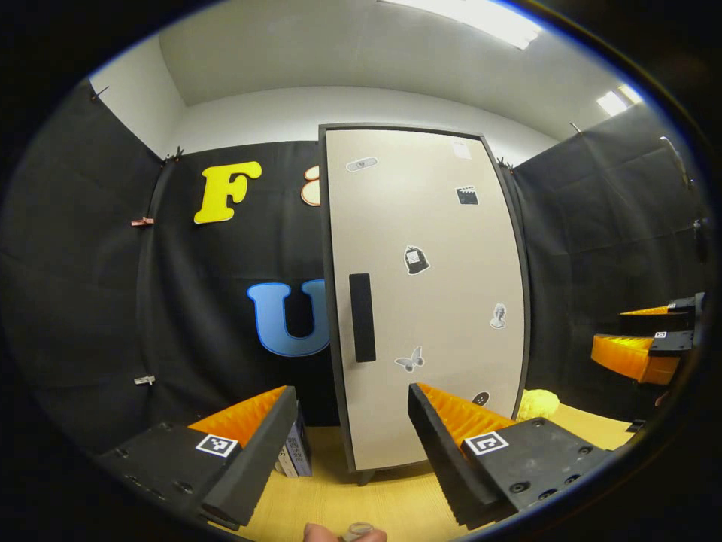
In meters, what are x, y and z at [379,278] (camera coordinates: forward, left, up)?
(0.381, -0.029, -0.014)

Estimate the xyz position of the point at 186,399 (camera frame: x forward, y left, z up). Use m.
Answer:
(0.643, 0.697, -0.590)

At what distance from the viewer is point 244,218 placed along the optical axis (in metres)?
0.855

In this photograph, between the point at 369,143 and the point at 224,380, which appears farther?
the point at 224,380

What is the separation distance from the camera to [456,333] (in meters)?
0.372

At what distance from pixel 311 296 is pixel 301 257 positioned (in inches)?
6.61

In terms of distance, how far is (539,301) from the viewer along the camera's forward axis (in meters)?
0.773

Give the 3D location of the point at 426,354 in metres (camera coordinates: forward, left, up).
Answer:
(0.366, -0.110, -0.155)

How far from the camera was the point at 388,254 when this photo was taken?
388mm

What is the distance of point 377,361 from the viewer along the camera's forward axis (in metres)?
0.362

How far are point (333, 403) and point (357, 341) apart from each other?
0.619 metres

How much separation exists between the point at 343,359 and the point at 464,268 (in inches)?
10.50

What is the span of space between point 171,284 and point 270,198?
570 mm

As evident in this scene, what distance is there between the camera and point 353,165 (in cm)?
41.7

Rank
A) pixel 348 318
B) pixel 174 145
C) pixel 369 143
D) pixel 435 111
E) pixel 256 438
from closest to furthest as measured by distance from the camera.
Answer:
pixel 256 438 → pixel 348 318 → pixel 369 143 → pixel 174 145 → pixel 435 111

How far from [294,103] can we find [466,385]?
1.597 metres

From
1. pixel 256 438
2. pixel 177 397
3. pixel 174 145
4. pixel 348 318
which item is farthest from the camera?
pixel 174 145

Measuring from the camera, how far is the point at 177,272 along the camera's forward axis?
736mm

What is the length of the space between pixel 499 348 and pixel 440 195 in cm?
34.1

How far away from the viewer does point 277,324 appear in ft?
2.568

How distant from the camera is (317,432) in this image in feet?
2.270

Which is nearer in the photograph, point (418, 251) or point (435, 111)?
point (418, 251)

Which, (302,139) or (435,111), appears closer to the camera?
(302,139)
